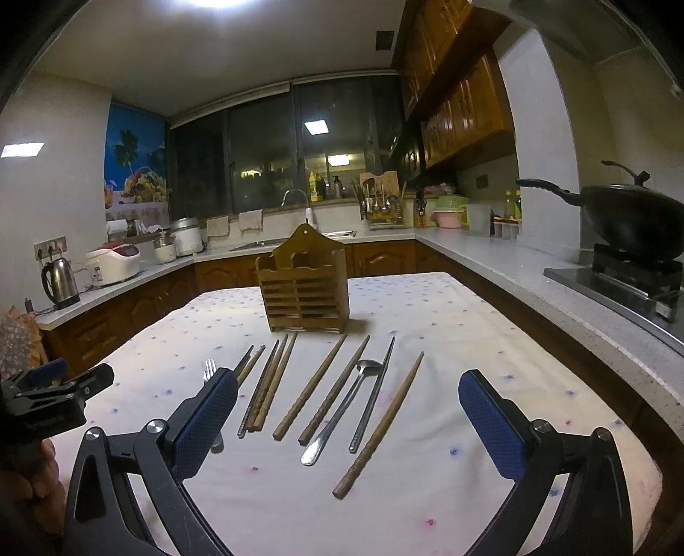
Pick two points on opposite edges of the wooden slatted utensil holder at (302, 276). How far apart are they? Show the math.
Physical size ≈ 18.5 cm
Opposite edges: (298, 226), (305, 329)
Size in pixels = √((305 - 298)² + (329 - 226)²) = 103 px
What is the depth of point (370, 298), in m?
0.587
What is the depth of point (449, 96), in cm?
107.1
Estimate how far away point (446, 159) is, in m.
1.437
